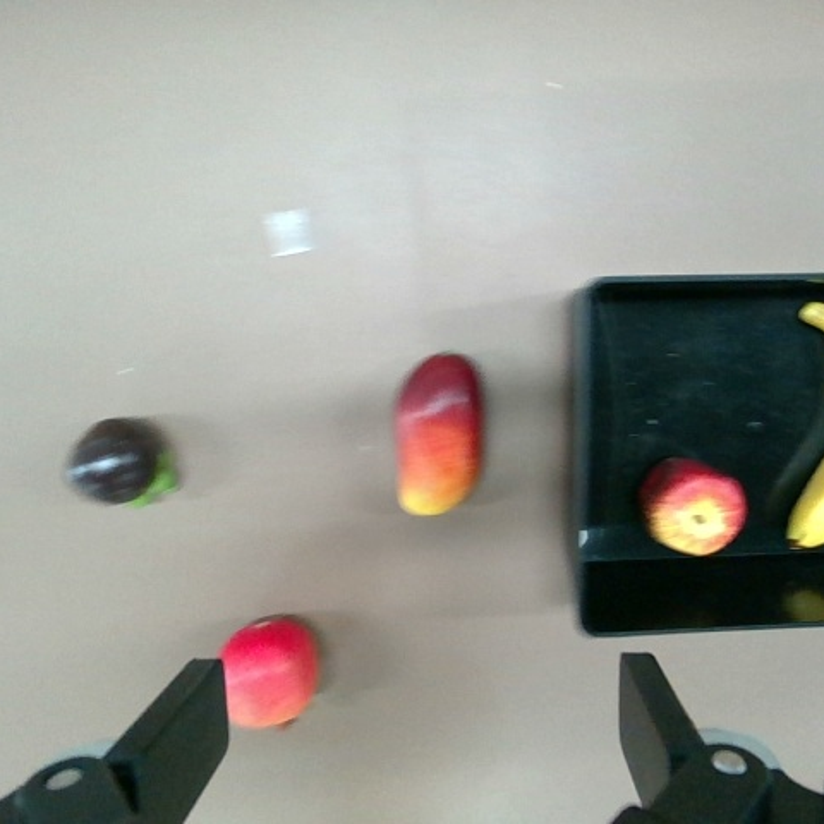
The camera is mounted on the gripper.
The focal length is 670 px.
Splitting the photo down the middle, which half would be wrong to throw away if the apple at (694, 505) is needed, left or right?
right
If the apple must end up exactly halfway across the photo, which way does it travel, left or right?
left
